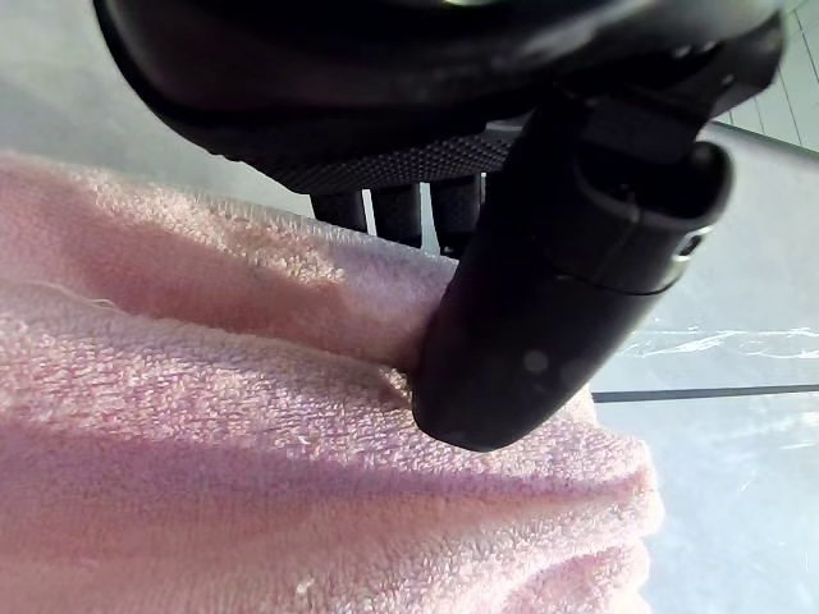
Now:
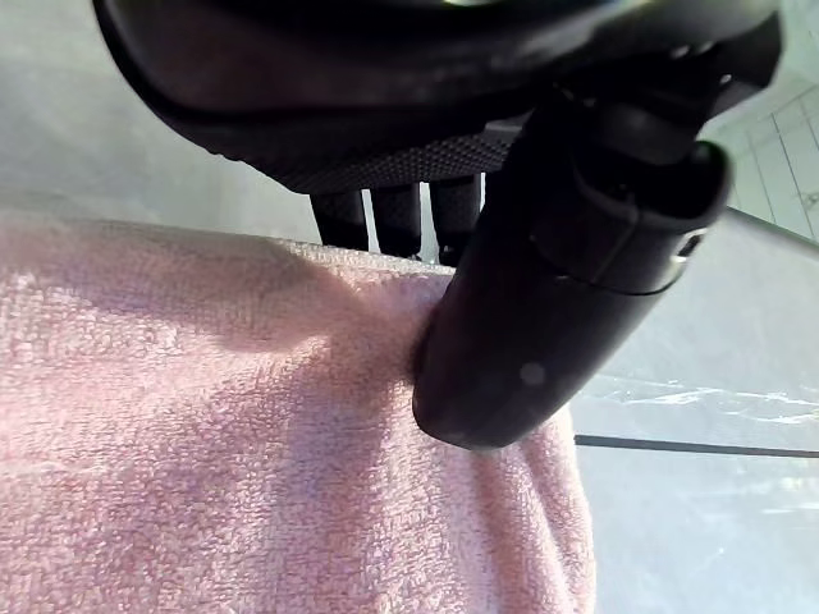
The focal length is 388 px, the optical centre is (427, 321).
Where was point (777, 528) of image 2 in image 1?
[798, 462]
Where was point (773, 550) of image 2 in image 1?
[793, 483]
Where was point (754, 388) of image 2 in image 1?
[777, 325]
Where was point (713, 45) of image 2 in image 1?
on the gripper
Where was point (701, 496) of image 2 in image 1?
[722, 439]
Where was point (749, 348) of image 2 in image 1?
[772, 284]
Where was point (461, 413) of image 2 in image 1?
on the gripper
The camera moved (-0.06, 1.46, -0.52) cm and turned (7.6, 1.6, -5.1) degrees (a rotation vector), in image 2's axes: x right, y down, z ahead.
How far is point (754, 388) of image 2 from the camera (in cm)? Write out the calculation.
Match in image 1: (777, 325)
Lens distortion: small
With the camera's turn undone = (777, 325) rotated by (-7.6, -1.6, 5.1) degrees = (759, 407)
Shift in y = 407 - 388 = 19 px
Pixels from centre = 407 - 321 = 86 px
Depth = (focal length * move down - pixels from centre * move ahead) / shift = (388 * 1.46 - 86 * (-0.52)) / 19 = (566.48 - (-44.72)) / 19 = 611.2 / 19 = 32.2 cm
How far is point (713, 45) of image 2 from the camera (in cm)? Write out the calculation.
Match in image 1: it moves with the camera, so can't triangulate
Depth ~ 3.8 cm
